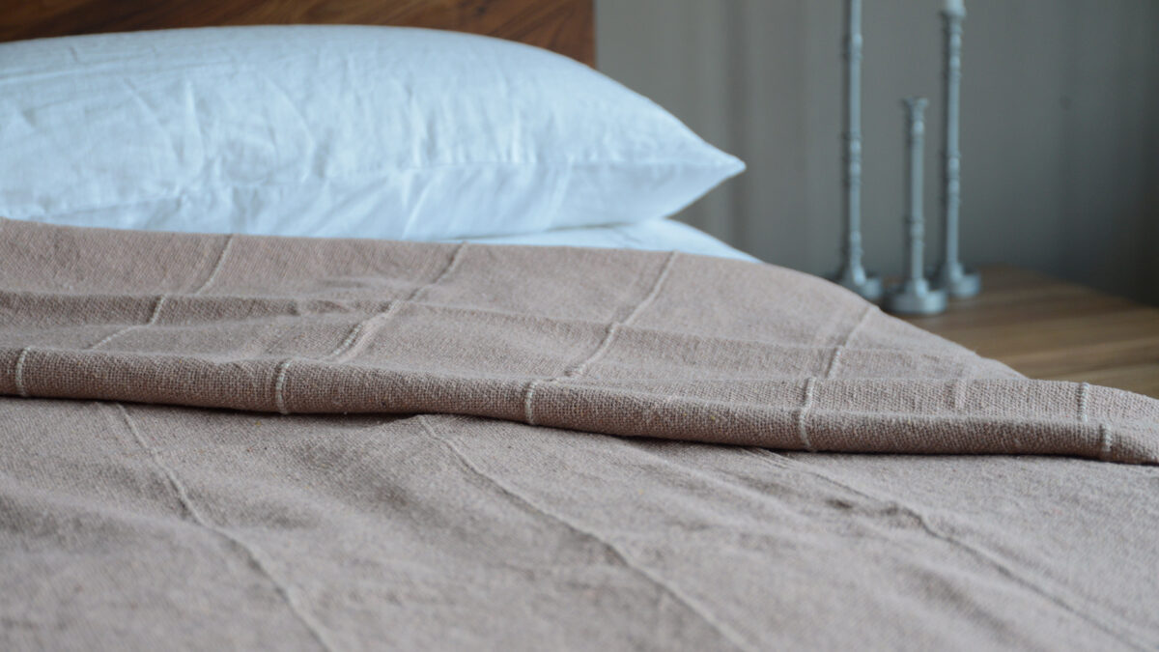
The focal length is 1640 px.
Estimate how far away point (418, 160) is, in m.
1.38
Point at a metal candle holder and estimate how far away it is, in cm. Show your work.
Position in the image: (914, 278)
Edges: (914, 98), (916, 313)
Apparent size = √((916 − 914)² + (313 − 98)²) = 215 px
Physical size ≈ 22.0 cm
Distance = focal length × physical size ÷ apparent size = 1640 × 22.0 ÷ 215 = 167.8 cm
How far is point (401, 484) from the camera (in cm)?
99.8
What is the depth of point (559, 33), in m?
1.74
